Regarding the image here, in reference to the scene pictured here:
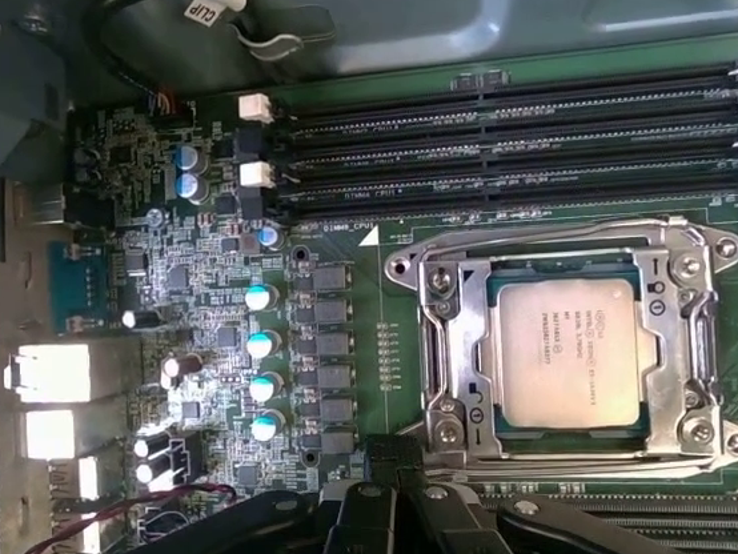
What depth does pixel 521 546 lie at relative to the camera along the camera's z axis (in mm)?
101

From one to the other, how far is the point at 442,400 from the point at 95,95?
0.492ft

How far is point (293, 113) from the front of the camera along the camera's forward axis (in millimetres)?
170

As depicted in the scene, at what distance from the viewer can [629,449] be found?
150mm

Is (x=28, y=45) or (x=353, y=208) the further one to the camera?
(x=353, y=208)

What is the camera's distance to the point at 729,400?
5.99 inches

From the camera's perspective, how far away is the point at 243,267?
6.79 inches

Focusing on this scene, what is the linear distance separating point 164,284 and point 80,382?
42mm

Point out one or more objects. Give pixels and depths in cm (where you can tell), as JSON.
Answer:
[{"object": "thin wire locking lever", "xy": [553, 231]}, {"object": "silvery cpu cover", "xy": [448, 320], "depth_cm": 15.8}, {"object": "tan-grey cpu", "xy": [573, 356], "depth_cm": 15.1}]

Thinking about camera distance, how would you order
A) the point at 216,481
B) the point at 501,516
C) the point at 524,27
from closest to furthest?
1. the point at 501,516
2. the point at 524,27
3. the point at 216,481

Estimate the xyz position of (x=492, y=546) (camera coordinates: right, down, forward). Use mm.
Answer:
(21, 46, 88)

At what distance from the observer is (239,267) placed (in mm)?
173

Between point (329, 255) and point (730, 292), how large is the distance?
4.65 inches

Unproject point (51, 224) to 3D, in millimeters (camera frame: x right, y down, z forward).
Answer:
(-101, -17, 164)

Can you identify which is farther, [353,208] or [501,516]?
[353,208]

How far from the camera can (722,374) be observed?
15.3 centimetres

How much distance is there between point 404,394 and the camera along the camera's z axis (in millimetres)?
164

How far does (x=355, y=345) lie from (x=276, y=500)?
0.213 feet
